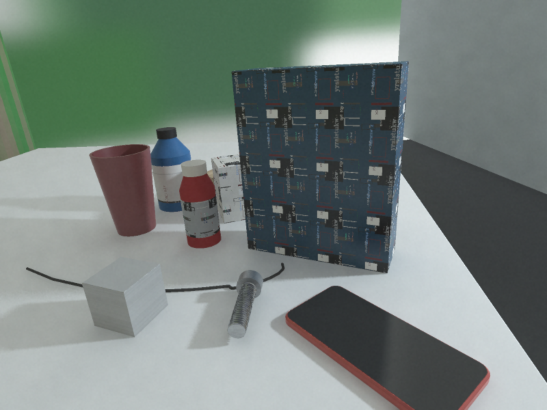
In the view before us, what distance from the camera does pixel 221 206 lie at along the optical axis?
0.533 meters

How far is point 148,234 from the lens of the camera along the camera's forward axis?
51.2cm

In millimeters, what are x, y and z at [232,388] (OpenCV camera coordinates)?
(-30, 132, 266)

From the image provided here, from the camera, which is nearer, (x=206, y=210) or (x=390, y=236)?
(x=390, y=236)

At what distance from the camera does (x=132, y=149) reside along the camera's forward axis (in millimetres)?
526

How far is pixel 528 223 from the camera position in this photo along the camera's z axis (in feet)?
7.840

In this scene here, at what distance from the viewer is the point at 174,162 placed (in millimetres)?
557

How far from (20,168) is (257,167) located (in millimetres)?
783

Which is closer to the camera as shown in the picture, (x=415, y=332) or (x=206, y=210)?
(x=415, y=332)

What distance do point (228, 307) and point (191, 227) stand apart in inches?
5.46

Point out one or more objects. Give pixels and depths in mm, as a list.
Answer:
- block [126, 295]: 306 mm
- phone [389, 352]: 277 mm
- bottle [168, 168]: 558 mm

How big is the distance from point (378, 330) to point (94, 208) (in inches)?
20.06

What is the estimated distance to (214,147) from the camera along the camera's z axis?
1.000m

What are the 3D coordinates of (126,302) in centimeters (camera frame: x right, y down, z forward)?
(-12.3, 8.1, 30.7)

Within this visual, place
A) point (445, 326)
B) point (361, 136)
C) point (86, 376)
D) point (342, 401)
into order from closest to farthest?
point (342, 401)
point (86, 376)
point (445, 326)
point (361, 136)

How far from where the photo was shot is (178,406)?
254 millimetres

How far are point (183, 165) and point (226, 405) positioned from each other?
0.271m

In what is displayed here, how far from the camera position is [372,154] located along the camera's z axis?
35.0 centimetres
